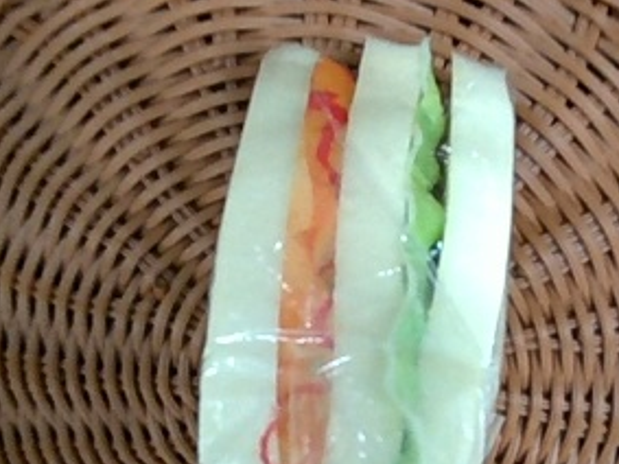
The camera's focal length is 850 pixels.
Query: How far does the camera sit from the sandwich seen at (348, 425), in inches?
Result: 4.8 inches
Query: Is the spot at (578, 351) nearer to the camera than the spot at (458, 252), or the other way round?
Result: The spot at (458, 252)
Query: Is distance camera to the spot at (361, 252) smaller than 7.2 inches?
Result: Yes
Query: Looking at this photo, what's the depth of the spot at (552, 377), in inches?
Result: 7.7 inches
